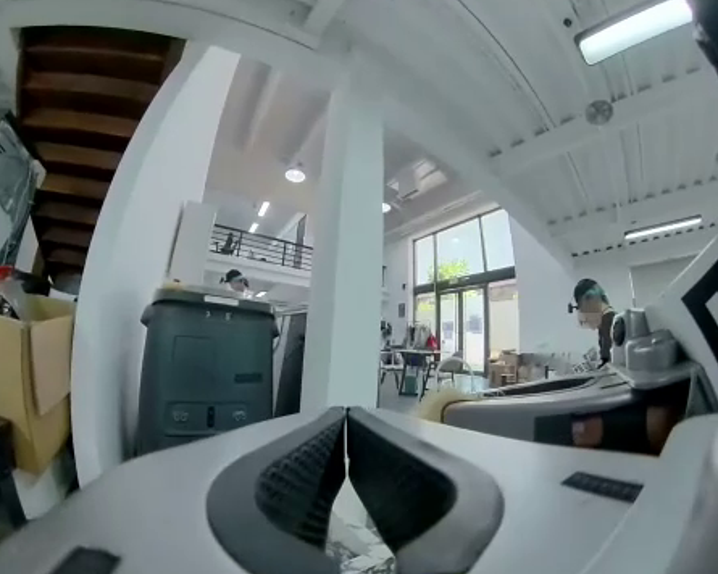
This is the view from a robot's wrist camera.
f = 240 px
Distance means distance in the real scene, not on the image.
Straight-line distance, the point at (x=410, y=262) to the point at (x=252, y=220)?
Around 4.28 metres.
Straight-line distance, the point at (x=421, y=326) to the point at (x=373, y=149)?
Around 5.49 metres.
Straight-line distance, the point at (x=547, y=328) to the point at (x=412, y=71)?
Around 4.93 metres.
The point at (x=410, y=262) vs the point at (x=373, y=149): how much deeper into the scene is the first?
Something like 5.69 metres.
